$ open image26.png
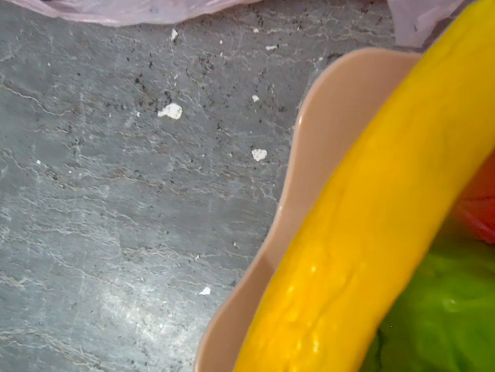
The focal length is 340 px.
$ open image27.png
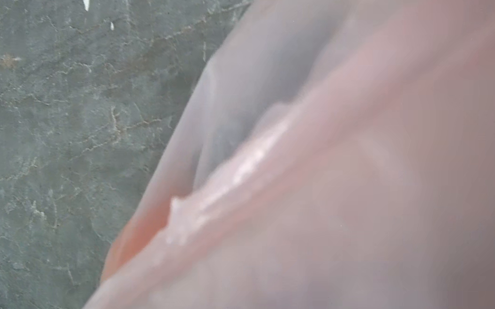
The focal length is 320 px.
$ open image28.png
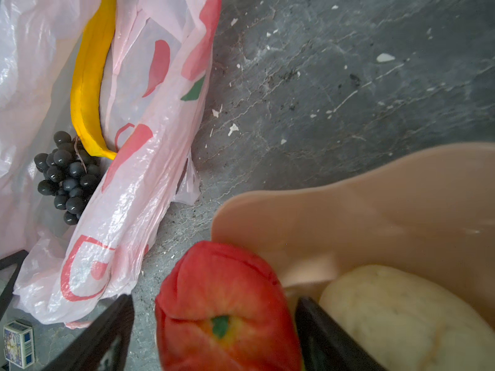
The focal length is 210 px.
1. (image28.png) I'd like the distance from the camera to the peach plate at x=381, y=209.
It's roughly 113 mm from the lens.
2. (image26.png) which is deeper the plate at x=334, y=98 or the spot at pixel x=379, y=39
The spot at pixel x=379, y=39 is the more distant one.
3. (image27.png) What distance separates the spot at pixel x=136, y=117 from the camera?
Somewhere near 182 mm.
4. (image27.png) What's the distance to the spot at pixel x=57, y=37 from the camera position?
About 222 mm from the camera.
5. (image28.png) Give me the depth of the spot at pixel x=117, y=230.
I'd say 137 mm.
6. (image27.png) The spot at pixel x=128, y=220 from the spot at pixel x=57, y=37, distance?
Around 140 mm, point to point.
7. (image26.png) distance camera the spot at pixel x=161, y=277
Depth: 182 mm.
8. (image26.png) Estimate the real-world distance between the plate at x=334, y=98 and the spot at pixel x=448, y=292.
Close to 66 mm.
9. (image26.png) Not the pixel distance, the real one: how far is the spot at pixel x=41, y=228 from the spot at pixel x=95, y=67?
It comes to 87 mm.
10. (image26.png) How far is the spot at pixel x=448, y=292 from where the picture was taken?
Depth: 96 mm.
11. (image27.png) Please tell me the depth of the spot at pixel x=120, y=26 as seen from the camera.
The spot at pixel x=120, y=26 sits about 188 mm away.
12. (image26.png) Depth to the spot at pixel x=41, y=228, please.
196 mm, roughly.
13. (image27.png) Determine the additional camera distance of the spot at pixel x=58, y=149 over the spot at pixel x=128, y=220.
Something like 37 mm.
